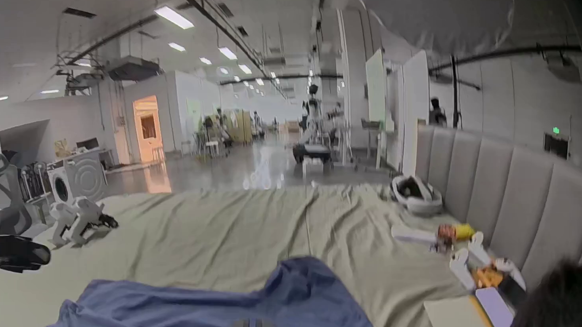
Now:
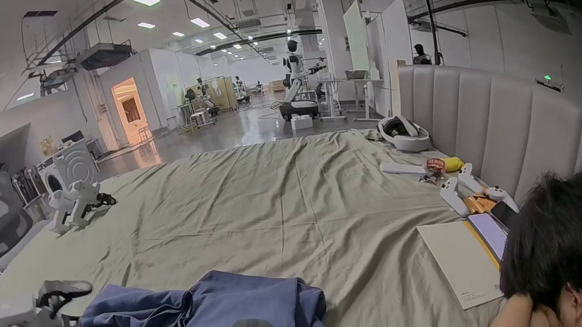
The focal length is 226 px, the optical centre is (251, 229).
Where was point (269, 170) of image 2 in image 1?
[278, 220]
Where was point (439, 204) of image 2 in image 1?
[447, 277]
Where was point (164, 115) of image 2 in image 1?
[180, 139]
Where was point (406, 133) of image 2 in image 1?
[420, 195]
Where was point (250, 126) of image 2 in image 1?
[261, 162]
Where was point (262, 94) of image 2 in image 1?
[277, 132]
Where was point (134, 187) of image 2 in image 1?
[139, 213]
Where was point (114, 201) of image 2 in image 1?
[116, 224]
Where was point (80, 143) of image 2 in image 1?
[93, 152]
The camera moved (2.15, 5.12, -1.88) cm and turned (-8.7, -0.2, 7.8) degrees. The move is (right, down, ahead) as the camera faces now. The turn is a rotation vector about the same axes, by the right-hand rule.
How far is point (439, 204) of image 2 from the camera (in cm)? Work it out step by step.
Match in image 1: (447, 277)
Lens distortion: too large to triangulate
Estimated depth: about 43.3 cm
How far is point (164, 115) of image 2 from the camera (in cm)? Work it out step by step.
Match in image 1: (180, 139)
Lens distortion: too large to triangulate
Estimated depth: about 608.8 cm
